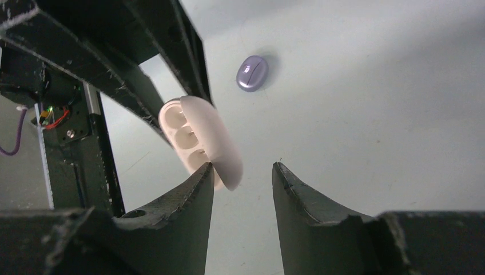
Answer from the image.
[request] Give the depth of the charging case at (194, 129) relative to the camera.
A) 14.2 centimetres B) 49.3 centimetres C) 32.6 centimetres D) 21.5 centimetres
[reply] A)
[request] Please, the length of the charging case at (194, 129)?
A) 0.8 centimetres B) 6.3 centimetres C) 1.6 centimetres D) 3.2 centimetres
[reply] B)
